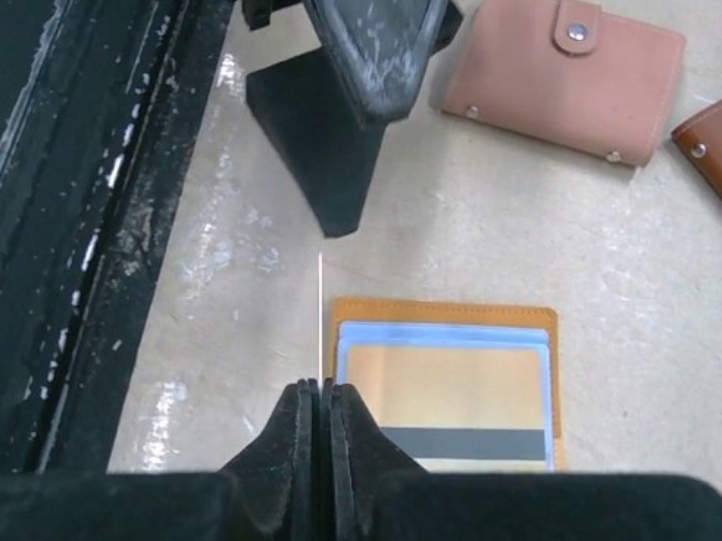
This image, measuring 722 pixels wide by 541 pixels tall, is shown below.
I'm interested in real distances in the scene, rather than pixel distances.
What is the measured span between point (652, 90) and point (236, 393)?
247 mm

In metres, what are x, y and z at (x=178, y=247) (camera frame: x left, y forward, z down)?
(0.092, 0.317, -0.012)

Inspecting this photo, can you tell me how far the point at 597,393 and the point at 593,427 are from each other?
0.050ft

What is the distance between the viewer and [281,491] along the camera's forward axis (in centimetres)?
7.9

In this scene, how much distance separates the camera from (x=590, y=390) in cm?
29.4

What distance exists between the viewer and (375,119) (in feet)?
0.502

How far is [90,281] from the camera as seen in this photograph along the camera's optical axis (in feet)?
1.035

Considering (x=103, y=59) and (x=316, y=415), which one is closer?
(x=316, y=415)

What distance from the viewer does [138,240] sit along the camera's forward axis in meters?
0.337

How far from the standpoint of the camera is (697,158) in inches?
12.50

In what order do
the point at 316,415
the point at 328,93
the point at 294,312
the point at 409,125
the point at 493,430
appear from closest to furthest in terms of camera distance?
the point at 316,415
the point at 328,93
the point at 493,430
the point at 294,312
the point at 409,125

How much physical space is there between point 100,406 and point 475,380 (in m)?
0.178

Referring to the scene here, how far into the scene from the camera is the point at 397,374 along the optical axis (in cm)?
28.7

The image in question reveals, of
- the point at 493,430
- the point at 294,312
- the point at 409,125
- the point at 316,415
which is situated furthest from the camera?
the point at 409,125

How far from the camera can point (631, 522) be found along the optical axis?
33 mm

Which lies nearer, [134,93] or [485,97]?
[485,97]

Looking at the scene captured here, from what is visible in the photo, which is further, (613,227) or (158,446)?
(613,227)

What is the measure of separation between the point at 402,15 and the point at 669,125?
0.759ft

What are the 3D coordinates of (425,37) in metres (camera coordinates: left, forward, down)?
(-0.016, 0.157, -0.058)

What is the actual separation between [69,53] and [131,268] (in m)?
0.130

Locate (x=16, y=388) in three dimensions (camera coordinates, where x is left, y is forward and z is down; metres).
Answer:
(0.162, 0.293, 0.056)

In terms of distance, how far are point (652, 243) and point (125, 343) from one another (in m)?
0.262

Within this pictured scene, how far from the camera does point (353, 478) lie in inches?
3.35
